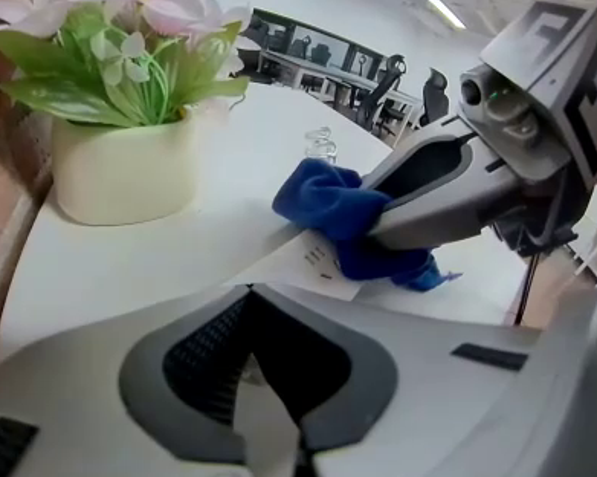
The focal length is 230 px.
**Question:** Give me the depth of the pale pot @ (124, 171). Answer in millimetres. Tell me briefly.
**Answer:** Estimated at 117 millimetres.

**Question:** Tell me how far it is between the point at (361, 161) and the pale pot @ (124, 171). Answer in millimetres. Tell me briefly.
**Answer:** About 370 millimetres apart.

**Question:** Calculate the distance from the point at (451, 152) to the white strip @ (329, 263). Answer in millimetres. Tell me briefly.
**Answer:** About 118 millimetres apart.

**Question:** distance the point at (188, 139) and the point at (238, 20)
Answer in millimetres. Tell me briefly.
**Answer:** Estimated: 103 millimetres.

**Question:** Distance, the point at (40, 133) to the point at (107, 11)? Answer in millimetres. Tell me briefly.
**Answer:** Straight line: 153 millimetres.

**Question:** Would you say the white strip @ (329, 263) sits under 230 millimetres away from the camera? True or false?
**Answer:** True

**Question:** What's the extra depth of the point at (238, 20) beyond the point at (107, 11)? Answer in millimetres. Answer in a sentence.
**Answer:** It's 78 millimetres deeper.

